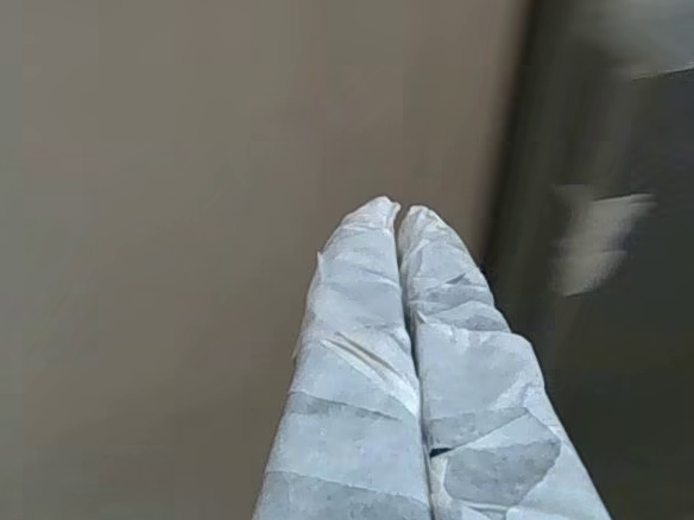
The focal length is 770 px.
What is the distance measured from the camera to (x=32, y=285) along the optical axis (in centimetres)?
51.7

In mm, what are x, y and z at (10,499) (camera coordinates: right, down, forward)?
(-292, 207, 655)

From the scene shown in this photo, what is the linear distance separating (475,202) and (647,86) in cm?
17.5

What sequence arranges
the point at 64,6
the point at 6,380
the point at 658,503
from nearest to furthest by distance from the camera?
the point at 64,6, the point at 6,380, the point at 658,503

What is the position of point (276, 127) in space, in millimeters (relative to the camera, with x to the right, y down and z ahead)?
(-47, -86, 506)

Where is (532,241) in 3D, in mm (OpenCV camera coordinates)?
(148, -15, 623)

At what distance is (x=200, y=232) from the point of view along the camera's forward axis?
54.0 centimetres

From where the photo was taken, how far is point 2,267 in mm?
498

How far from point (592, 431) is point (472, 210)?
0.291 metres

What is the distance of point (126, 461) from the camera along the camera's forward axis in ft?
2.225

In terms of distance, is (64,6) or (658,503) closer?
(64,6)

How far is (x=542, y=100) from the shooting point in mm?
567

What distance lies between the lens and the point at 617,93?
1.629 feet

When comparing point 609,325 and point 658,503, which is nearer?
point 609,325

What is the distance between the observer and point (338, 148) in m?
0.537

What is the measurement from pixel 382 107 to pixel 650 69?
17.0 centimetres

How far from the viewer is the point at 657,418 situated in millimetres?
799

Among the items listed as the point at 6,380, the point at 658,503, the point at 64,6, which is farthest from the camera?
the point at 658,503

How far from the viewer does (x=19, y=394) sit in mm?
578

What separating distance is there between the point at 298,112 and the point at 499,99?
15.3 cm

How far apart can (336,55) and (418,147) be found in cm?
10.6

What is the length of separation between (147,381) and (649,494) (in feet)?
2.125

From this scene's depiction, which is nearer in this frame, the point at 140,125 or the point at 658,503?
the point at 140,125
